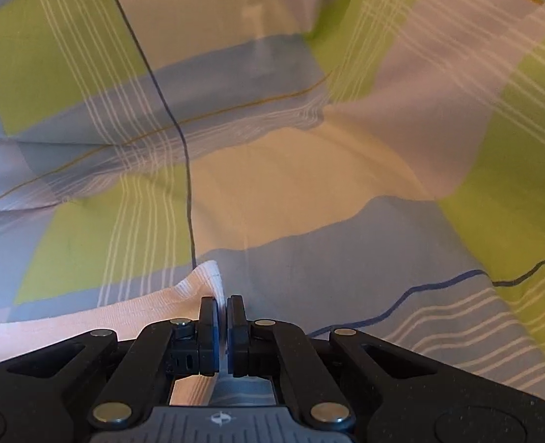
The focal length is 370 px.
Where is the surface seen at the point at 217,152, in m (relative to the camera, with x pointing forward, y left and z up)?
(0.338, 0.051, 0.065)

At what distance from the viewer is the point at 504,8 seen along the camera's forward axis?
133mm

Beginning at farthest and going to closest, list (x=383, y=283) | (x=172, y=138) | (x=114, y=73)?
1. (x=172, y=138)
2. (x=114, y=73)
3. (x=383, y=283)

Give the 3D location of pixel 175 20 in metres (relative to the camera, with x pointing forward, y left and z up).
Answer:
(0.318, 0.091, 0.201)

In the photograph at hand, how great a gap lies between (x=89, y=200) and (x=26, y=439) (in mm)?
338

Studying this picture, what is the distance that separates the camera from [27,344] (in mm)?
176

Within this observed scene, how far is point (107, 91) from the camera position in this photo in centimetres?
33.8

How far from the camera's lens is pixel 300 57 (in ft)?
1.178

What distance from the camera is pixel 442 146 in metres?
0.198

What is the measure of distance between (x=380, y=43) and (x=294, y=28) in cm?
12.5

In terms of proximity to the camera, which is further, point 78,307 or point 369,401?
point 78,307

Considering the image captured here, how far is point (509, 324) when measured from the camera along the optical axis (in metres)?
0.131

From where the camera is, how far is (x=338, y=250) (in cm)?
20.0

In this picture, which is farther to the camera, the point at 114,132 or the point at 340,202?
the point at 114,132

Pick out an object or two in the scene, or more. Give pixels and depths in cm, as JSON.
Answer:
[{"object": "garment", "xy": [29, 341], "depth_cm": 17.7}]

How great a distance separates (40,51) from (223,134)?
0.712ft

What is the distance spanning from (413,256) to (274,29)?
276mm

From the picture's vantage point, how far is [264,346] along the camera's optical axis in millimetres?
93
